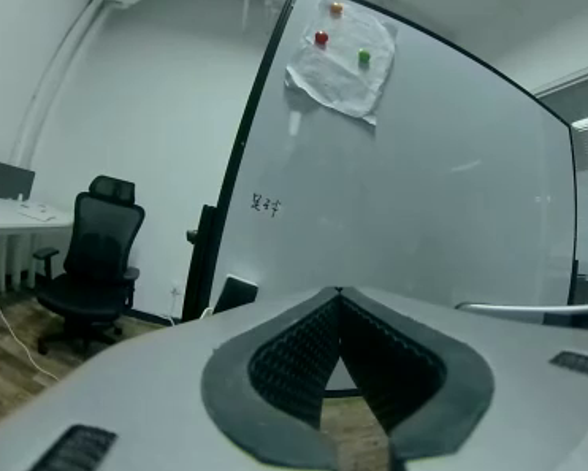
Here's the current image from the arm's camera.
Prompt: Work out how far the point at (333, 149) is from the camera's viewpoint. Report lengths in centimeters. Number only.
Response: 41.4

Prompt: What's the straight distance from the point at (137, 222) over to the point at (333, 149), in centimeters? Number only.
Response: 171.9

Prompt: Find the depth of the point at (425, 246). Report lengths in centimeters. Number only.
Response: 45.8

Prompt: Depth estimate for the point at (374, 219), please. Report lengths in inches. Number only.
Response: 17.2

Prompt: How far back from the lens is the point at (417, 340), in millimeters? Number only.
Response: 69

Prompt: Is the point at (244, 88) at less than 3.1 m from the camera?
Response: Yes

